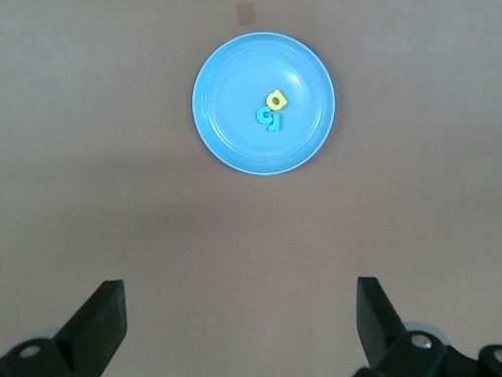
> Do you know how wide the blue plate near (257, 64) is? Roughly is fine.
approximately 0.20 m
